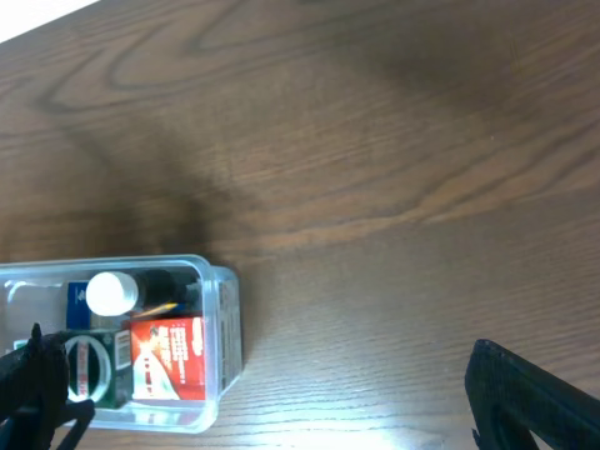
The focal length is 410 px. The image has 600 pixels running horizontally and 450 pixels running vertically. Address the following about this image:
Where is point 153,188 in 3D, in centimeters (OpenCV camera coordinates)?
(-15.8, -4.0, 42.4)

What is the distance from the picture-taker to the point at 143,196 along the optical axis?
0.425 metres

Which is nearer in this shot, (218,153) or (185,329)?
(185,329)

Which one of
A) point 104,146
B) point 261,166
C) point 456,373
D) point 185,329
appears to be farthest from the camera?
point 104,146

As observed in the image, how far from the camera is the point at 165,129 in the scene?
0.428 metres

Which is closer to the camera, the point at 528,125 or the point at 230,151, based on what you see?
the point at 528,125

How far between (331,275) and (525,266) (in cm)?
16.1

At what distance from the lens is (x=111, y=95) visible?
17.51 inches

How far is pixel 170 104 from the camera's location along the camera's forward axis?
0.430 m

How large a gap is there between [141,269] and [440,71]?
31.8 cm

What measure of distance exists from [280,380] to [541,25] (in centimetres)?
39.4

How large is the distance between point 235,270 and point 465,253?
0.211 metres

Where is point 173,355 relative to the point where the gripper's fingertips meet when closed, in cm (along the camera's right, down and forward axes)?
(-9.7, 7.4, 23.4)

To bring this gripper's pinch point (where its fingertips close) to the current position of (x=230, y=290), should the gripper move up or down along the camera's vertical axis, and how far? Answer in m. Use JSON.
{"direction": "down", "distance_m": 0.026}

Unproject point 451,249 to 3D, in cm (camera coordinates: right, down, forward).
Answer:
(13.1, 2.1, 36.4)

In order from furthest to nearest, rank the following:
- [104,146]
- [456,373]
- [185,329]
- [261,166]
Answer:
[104,146] → [261,166] → [456,373] → [185,329]

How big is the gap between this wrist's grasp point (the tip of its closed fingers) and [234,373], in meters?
0.293

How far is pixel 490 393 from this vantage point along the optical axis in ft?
0.296

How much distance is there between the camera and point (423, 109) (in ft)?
1.247

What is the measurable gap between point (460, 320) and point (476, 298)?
0.024 m

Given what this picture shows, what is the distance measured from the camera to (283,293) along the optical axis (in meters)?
0.388

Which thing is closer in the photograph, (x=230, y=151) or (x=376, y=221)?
(x=376, y=221)

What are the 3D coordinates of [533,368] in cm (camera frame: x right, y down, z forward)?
(4.5, 2.8, 8.2)

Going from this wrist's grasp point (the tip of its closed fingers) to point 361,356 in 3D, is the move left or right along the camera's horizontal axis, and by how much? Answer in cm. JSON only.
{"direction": "right", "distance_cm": 6.3}

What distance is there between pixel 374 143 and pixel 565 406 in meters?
0.334

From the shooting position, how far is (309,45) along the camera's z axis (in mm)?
406

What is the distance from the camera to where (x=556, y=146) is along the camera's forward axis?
14.05 inches
